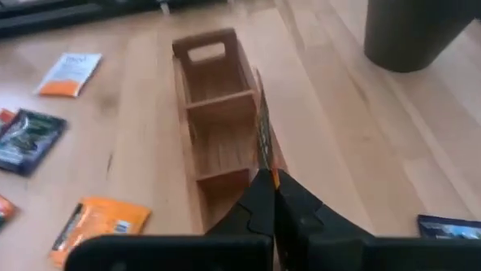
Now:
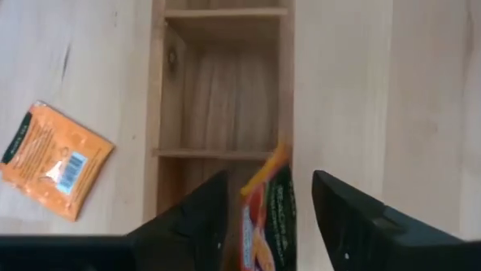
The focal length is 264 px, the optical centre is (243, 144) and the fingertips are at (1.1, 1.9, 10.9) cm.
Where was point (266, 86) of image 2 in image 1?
[254, 139]
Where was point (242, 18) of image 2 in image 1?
[230, 100]
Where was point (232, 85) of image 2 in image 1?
[232, 145]
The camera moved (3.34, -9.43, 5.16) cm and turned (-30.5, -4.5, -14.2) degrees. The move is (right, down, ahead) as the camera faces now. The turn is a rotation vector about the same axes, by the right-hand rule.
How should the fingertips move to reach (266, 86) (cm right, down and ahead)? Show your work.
Same point in image 1: (254, 139)
Lens distortion: small
With the camera's turn undone = (254, 139) rotated by (30.5, 4.5, 14.2) degrees = (300, -11)
Shift in y = -11 - 86 = -97 px
Pixels from centre = -11 - 144 = -155 px
Depth = (focal length × move down - pixels from centre × move ahead) / shift = (264 × (-9.43) - (-155) × 5.16) / (-97) = (-2489.52 - (-799.8)) / (-97) = -1689.72 / (-97) = 17.4 cm
Right of the camera = (x - centre x) × depth / focal length = (266 - 243) × 17.4 / 264 = 1.5 cm
Down from the camera = (y - centre y) × depth / focal length = (86 - 144) × 17.4 / 264 = -3.8 cm
Offset = (right, down, depth) - fingertips = (1.5, -3.8, 17.4) - (1.1, 1.9, 10.9) = (0.4, -5.7, 6.5) cm
Between the fingers? no
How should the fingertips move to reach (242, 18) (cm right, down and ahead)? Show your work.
Same point in image 1: (230, 100)
Lens distortion: small
With the camera's turn undone = (230, 100) rotated by (30.5, 4.5, 14.2) degrees = (286, -75)
Shift in y = -75 - 18 = -93 px
Pixels from centre = -75 - 144 = -219 px
Depth = (focal length × move down - pixels from centre × move ahead) / shift = (264 × (-9.43) - (-219) × 5.16) / (-93) = (-2489.52 - (-1130.04)) / (-93) = -1359.48 / (-93) = 14.6 cm
Right of the camera = (x - centre x) × depth / focal length = (242 - 243) × 14.6 / 264 = -0.1 cm
Down from the camera = (y - centre y) × depth / focal length = (18 - 144) × 14.6 / 264 = -7.0 cm
Offset = (right, down, depth) - fingertips = (-0.1, -7.0, 14.6) - (1.1, 1.9, 10.9) = (-1.2, -8.9, 3.7) cm
Between the fingers? no
